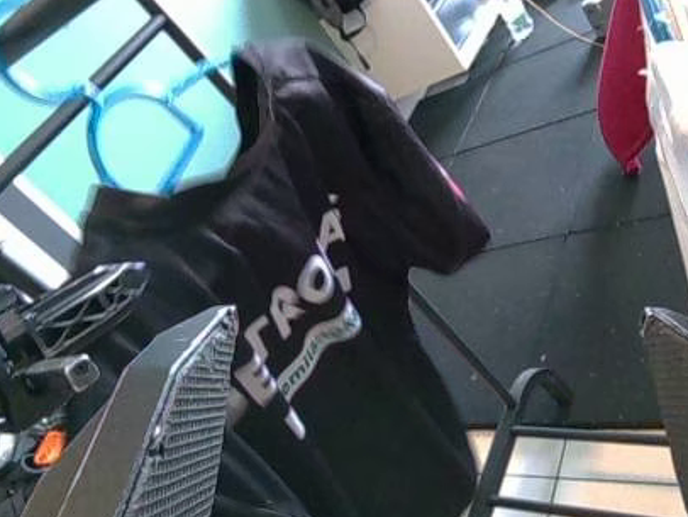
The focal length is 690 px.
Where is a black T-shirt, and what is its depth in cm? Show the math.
Location: (331, 204)
Endpoints: (247, 440), (463, 196)
Size in the image = √((463 − 247)² + (440 − 196)²) = 326 px
True size ≈ 29.6 cm
Distance = focal length × true size / size in the image = 690 × 29.6 / 326 = 62.7 cm
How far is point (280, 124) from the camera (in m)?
0.566
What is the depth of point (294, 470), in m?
0.573
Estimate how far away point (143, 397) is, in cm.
8.3
